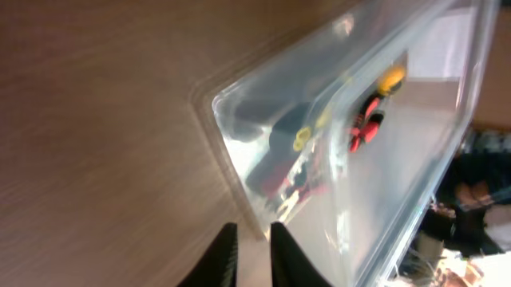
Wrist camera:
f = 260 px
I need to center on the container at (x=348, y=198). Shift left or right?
The container at (x=348, y=198)? right.
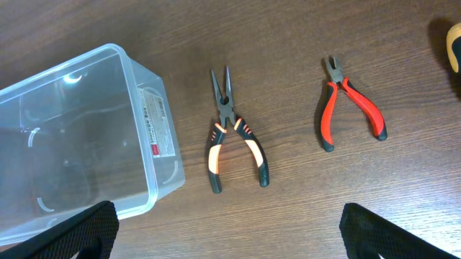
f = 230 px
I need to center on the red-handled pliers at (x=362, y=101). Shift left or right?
The red-handled pliers at (x=362, y=101)? right.
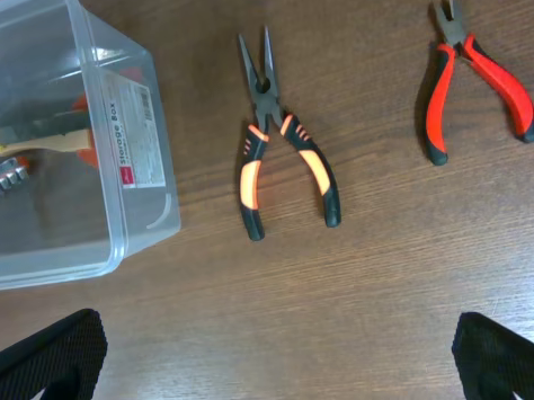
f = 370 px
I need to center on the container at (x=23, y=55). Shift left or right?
The container at (x=23, y=55)? left.
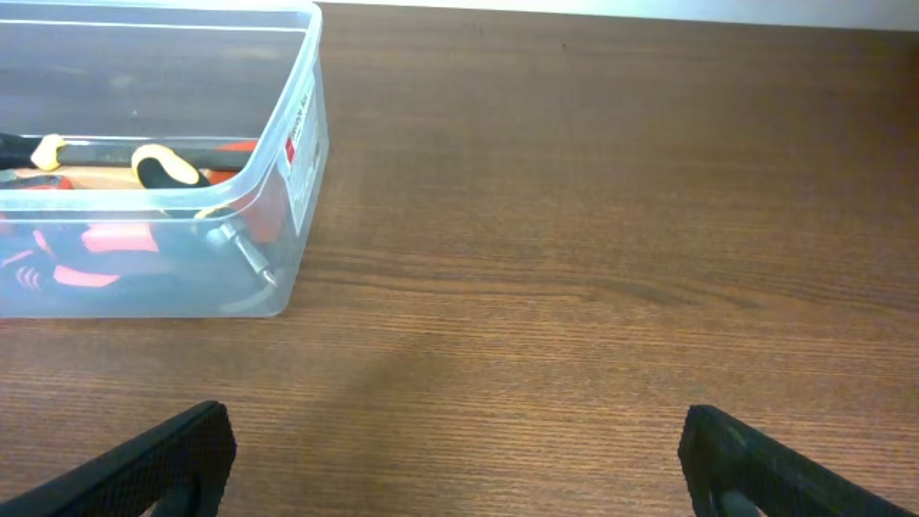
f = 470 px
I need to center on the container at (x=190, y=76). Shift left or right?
The container at (x=190, y=76)? left.
